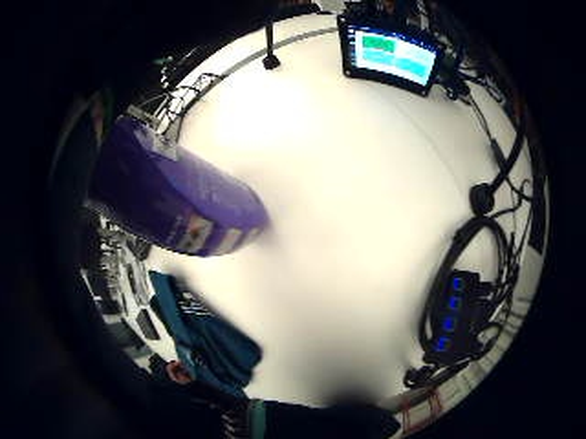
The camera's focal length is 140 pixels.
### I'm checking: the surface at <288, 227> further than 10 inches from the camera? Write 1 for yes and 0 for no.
0

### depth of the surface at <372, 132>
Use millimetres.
That's 126 millimetres.

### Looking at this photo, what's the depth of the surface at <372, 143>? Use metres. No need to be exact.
It's about 0.13 metres away.

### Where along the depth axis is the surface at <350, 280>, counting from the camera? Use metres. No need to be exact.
Its depth is about 0.11 metres.

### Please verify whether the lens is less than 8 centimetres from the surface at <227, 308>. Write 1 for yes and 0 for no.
0

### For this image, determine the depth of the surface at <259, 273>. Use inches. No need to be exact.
I'd estimate 6 inches.

